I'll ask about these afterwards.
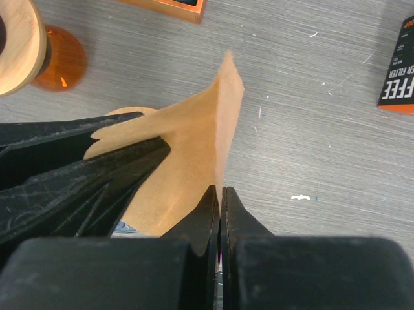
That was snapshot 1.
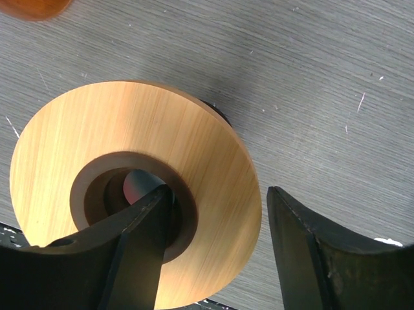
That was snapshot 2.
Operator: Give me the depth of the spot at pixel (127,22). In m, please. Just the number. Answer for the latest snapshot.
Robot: 0.243
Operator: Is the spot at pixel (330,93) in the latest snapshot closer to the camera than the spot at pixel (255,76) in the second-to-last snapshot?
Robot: Yep
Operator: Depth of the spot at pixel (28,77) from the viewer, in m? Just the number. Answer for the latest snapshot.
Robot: 0.270
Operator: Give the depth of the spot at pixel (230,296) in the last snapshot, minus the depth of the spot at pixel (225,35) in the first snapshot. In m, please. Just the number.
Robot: -0.083
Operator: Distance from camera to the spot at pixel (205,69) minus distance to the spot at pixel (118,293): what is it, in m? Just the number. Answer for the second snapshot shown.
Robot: 0.171
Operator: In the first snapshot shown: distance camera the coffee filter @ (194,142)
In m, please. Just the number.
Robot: 0.146
